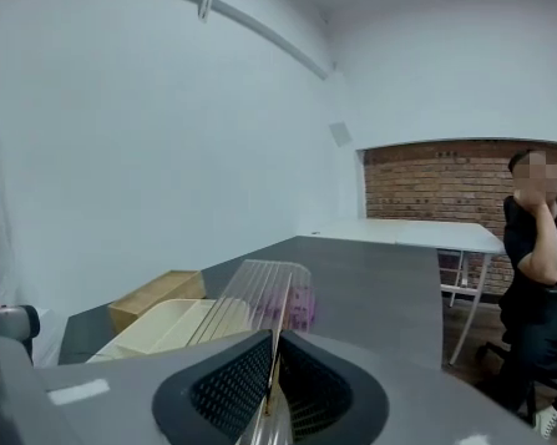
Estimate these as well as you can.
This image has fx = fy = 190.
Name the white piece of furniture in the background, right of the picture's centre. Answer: It is a white table.
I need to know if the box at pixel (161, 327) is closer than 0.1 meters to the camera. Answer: no
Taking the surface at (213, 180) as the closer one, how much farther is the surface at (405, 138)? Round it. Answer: about 0.58 meters
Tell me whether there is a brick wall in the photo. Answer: Yes, there is a brick wall in the background.
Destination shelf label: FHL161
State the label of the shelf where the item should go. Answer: Shelf FHL161
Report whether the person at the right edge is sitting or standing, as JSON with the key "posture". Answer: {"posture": "sitting"}
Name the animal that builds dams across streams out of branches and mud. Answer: The beaver builds dams out of branches and mud.
